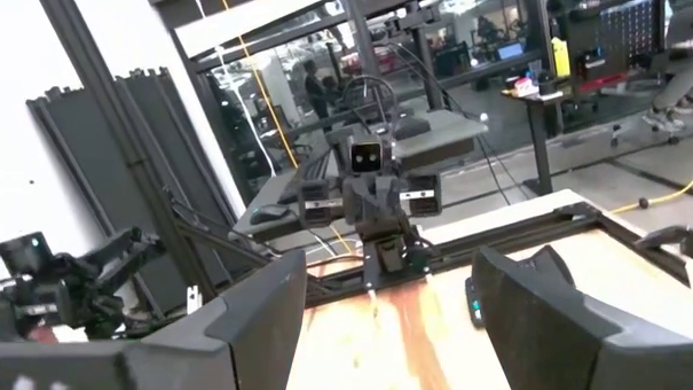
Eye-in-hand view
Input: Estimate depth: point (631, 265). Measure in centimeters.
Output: 53.6 centimeters
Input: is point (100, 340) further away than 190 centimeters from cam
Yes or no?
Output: No
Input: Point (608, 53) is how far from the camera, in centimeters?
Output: 198.4 centimeters
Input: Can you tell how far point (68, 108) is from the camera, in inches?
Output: 108.3 inches
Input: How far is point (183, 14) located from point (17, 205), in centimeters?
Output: 203.9 centimeters
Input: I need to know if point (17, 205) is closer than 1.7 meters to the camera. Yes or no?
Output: No
